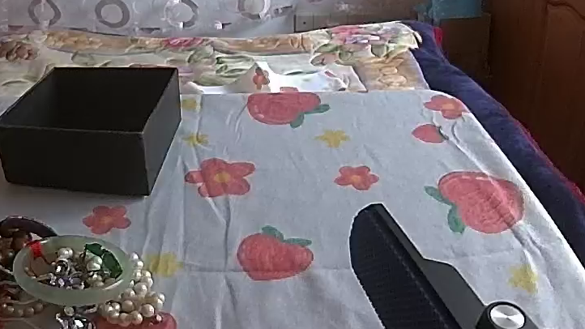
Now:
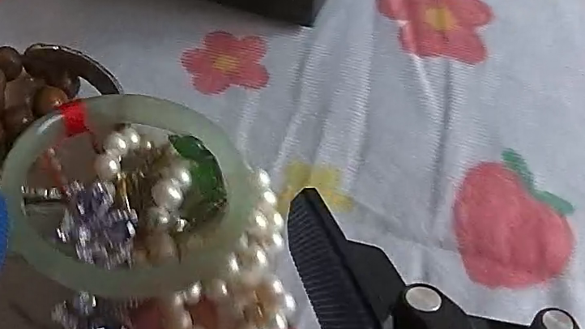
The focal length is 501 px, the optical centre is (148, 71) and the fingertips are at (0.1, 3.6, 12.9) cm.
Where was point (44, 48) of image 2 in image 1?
[11, 220]
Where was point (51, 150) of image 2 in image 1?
[33, 258]
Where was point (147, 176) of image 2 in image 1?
[82, 263]
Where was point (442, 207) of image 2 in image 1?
[231, 256]
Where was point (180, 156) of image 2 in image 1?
[94, 255]
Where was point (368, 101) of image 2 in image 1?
[184, 223]
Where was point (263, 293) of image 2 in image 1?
[149, 296]
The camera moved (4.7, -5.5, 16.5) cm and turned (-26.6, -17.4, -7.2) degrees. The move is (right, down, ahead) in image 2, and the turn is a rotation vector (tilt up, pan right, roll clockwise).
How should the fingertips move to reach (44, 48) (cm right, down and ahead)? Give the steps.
Match in image 1: (11, 220)
Lens distortion: too large to triangulate
Depth by eye ≈ 19.0 cm
Right of the camera = (x - centre x) × depth / focal length = (44 - 148) × 19.0 / 501 = -3.9 cm
Down from the camera = (y - centre y) × depth / focal length = (48 - 71) × 19.0 / 501 = -0.9 cm
Offset = (right, down, depth) - fingertips = (-3.9, -0.9, 19.0) - (0.1, 3.6, 12.9) = (-4.0, -4.5, 6.1) cm
Would closing now pinch that exact spot? no
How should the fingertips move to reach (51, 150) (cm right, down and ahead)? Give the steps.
Match in image 1: (33, 258)
Lens distortion: too large to triangulate
Depth by eye ≈ 14.7 cm
Right of the camera = (x - centre x) × depth / focal length = (51 - 148) × 14.7 / 501 = -2.8 cm
Down from the camera = (y - centre y) × depth / focal length = (150 - 71) × 14.7 / 501 = 2.3 cm
Offset = (right, down, depth) - fingertips = (-2.8, 2.3, 14.7) - (0.1, 3.6, 12.9) = (-2.9, -1.3, 1.8) cm
Would closing now pinch that exact spot? no
